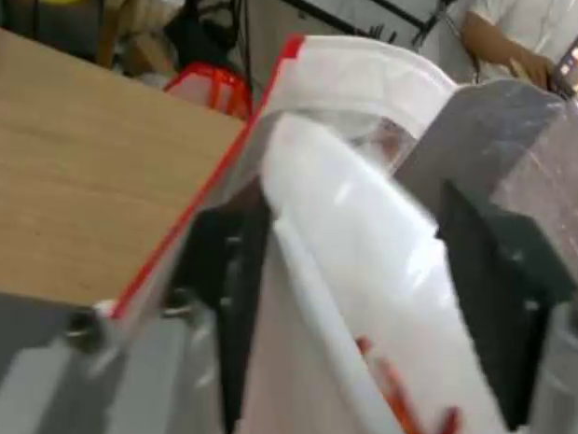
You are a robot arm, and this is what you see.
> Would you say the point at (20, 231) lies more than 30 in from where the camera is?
nope
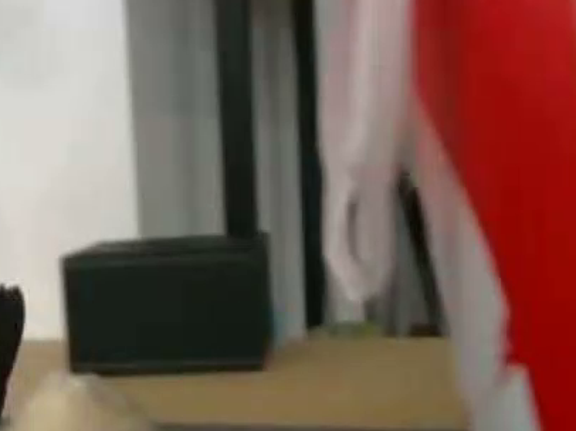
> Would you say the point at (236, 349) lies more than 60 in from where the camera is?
nope
